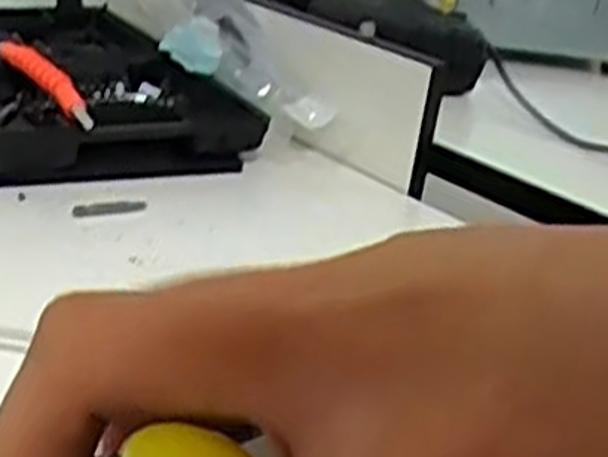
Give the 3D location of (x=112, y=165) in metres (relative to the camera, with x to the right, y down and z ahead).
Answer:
(-0.128, -0.042, 0.671)

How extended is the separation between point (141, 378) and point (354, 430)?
0.094 ft

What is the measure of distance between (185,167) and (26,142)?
0.365 ft

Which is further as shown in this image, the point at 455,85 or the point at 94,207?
the point at 455,85

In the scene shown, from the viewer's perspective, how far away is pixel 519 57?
1085 millimetres

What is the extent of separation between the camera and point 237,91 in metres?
0.786

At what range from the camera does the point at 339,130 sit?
0.759 metres

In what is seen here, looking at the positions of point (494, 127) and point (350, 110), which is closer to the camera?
point (350, 110)

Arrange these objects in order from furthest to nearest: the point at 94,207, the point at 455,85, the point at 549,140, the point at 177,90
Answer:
the point at 455,85 → the point at 549,140 → the point at 177,90 → the point at 94,207

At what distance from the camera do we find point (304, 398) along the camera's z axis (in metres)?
0.134

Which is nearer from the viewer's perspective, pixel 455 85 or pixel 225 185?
pixel 225 185

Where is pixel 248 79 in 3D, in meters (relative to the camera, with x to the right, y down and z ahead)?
(-0.043, -0.115, 0.789)

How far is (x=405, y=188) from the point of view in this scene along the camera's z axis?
73.8cm

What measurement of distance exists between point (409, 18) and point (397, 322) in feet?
2.812

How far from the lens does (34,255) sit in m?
0.615

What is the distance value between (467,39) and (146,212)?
0.449 meters

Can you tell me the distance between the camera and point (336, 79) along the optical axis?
0.761 meters

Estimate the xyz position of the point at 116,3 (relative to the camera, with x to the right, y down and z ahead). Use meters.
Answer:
(-0.168, -0.201, 0.910)

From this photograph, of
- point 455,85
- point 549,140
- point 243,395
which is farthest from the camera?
point 455,85

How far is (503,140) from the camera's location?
0.971 m

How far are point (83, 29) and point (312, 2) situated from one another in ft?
0.780

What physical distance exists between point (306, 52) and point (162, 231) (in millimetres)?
211

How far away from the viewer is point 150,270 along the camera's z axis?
594 mm
